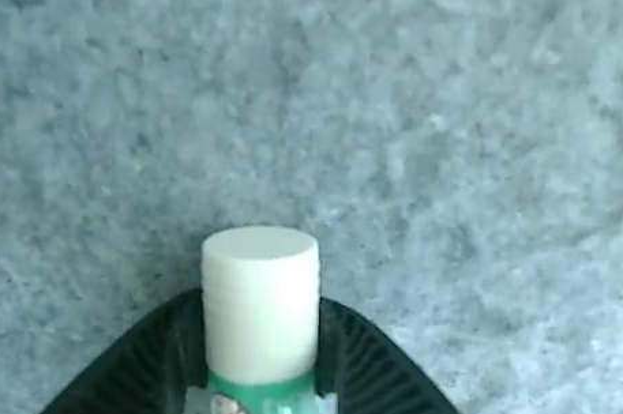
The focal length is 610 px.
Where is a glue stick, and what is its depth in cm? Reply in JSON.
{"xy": [258, 268], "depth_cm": 9.8}
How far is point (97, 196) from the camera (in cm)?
11.0
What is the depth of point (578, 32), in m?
0.099
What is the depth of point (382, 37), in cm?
9.9
